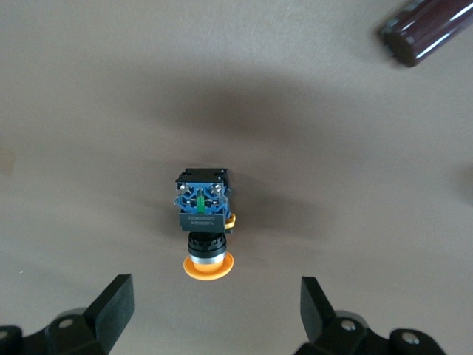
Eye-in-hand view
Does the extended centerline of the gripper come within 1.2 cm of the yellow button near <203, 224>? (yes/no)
no
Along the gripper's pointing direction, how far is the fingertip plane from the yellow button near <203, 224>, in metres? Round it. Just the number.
0.04
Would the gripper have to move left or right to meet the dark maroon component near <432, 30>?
right
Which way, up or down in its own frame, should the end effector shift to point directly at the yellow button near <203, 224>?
up
